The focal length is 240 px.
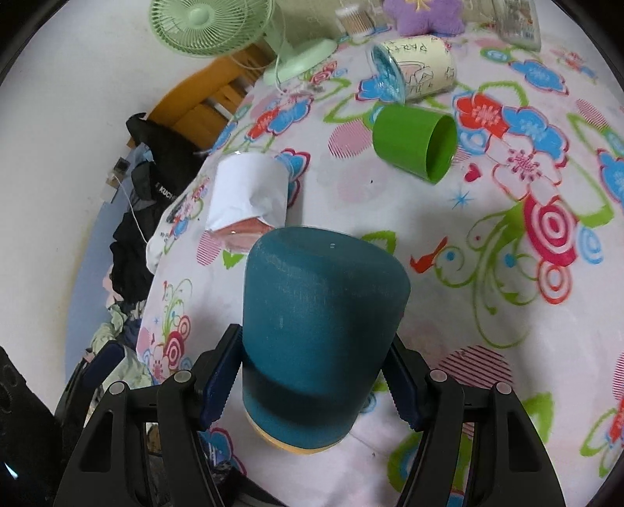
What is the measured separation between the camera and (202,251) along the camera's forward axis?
0.28m

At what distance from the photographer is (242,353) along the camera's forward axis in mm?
99

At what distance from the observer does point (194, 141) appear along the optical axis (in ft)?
2.71

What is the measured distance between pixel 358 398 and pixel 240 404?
14.0 centimetres

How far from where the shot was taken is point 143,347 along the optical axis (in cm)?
30.5

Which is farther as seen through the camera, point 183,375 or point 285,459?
point 285,459

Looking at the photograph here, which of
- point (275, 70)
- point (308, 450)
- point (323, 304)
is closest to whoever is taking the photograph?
point (323, 304)

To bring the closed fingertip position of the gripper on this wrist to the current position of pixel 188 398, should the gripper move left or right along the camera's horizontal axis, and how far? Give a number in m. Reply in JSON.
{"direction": "left", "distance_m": 0.041}

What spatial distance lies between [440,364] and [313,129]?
26.4cm

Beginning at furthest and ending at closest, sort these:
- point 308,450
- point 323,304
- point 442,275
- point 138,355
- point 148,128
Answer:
1. point 148,128
2. point 138,355
3. point 442,275
4. point 308,450
5. point 323,304

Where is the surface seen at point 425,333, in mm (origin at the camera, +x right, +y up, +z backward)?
(70, -40, -129)

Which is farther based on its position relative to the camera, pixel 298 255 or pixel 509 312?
pixel 509 312

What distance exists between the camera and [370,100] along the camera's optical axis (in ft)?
0.72

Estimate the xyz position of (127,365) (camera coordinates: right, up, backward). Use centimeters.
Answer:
(-94.9, -51.2, -90.3)

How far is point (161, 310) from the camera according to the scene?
0.978 feet

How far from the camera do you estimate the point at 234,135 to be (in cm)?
36.0

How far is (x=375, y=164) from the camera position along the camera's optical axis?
0.19 metres

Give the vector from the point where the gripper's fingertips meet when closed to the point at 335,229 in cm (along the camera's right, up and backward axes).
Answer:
(1.9, 6.6, -5.8)

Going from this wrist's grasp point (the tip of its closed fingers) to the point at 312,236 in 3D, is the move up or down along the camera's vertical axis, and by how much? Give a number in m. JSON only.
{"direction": "up", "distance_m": 0.048}

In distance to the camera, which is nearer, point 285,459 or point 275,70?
point 285,459

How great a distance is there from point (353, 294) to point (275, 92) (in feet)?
1.43

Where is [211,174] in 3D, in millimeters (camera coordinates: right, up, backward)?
(-159, 150, -345)

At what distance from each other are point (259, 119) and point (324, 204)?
24.6 centimetres

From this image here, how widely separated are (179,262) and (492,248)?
35.2cm

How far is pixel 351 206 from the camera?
0.611 ft

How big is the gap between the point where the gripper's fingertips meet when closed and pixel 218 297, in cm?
14.2

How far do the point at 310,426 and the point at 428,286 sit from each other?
0.10m
